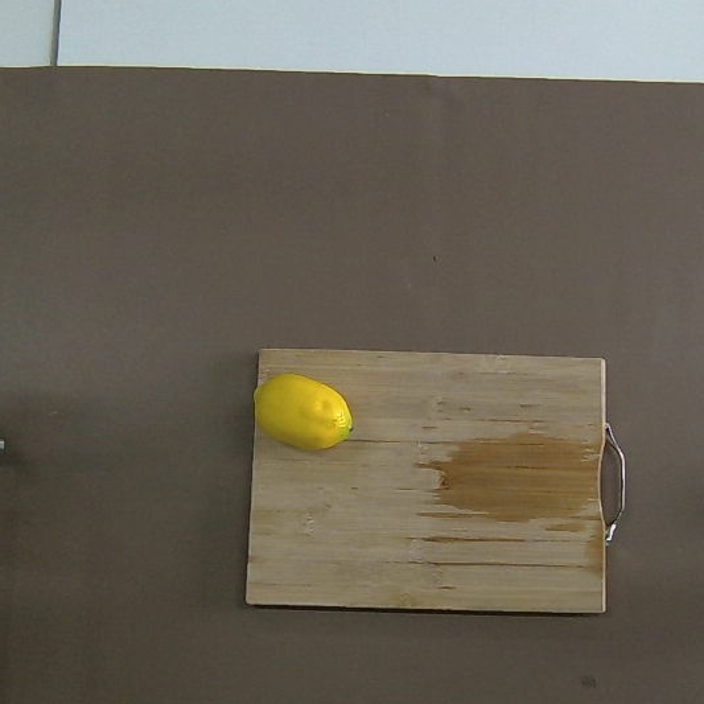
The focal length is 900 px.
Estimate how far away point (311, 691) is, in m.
0.848
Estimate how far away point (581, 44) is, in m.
0.939
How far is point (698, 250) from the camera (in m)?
0.910
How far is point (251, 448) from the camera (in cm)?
87.1
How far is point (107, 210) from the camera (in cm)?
90.3
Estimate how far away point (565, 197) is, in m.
0.920
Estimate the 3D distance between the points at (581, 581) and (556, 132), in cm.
45.4
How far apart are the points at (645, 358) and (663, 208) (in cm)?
15.9
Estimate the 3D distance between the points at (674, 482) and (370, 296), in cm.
34.9
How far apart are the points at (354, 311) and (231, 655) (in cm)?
35.1
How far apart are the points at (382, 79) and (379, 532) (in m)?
0.464
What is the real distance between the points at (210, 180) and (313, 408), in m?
0.285
